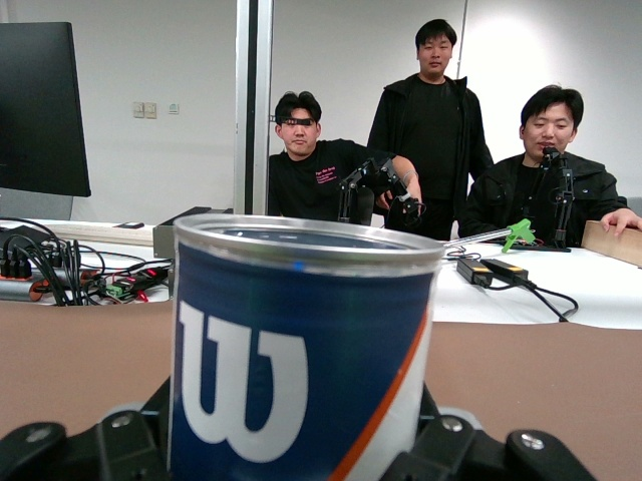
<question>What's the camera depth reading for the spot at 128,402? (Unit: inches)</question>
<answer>About 14.0 in.</answer>
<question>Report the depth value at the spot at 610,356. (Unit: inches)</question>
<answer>Around 19.9 in.</answer>
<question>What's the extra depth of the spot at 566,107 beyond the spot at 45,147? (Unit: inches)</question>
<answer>Roughly 21.3 in.</answer>
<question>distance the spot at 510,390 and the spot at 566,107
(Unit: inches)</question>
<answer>They're about 48.9 in apart.</answer>
